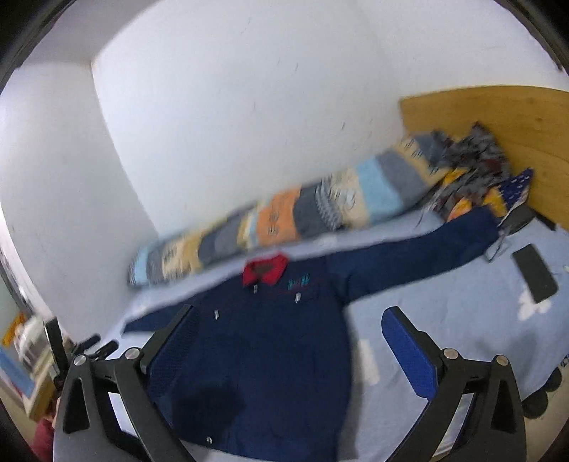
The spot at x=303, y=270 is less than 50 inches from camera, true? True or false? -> True.
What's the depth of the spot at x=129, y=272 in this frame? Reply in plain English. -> Along the camera's viewing axis, the spot at x=129, y=272 is 40.3 inches out.
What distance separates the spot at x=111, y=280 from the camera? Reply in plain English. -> The spot at x=111, y=280 appears at a camera distance of 37.2 inches.
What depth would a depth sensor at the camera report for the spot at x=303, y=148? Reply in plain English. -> The estimated depth of the spot at x=303, y=148 from the camera is 45.9 inches.
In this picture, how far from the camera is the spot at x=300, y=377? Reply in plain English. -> The spot at x=300, y=377 lies at roughly 13.9 inches from the camera.
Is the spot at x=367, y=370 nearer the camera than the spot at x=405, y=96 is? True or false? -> True.
